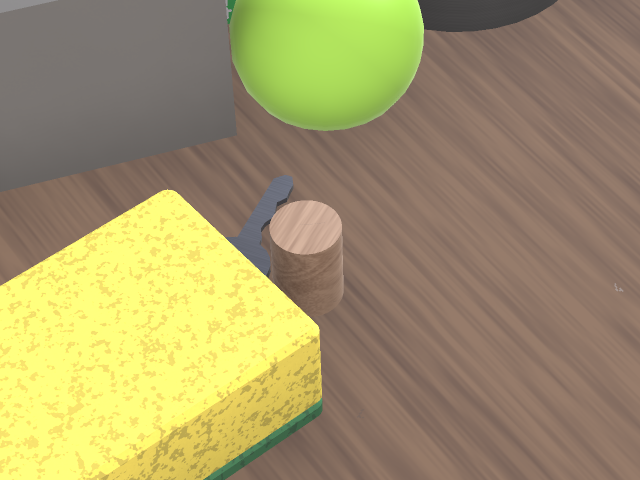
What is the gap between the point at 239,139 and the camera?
2.032 ft

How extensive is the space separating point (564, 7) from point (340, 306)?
0.16 meters

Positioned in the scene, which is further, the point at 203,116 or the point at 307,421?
the point at 203,116

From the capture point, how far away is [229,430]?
1.682ft

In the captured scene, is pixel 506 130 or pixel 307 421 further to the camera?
pixel 506 130

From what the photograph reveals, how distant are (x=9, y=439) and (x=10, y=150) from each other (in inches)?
5.24

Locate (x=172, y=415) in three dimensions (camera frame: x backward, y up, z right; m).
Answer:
(-0.495, -0.047, -0.040)

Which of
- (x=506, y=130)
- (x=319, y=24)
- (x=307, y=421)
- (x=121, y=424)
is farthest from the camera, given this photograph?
(x=506, y=130)

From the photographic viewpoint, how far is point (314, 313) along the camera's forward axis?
1.858 ft

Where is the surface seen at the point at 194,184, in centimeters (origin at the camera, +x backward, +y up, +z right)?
(-60.6, 1.8, -4.1)

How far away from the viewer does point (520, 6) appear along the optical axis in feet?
2.13

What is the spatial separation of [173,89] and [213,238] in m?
0.08

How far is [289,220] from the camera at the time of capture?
0.55 meters

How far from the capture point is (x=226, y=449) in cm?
51.8

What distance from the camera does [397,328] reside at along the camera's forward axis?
22.19 inches

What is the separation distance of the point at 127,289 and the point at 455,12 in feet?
0.60

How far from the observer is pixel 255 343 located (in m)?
0.51
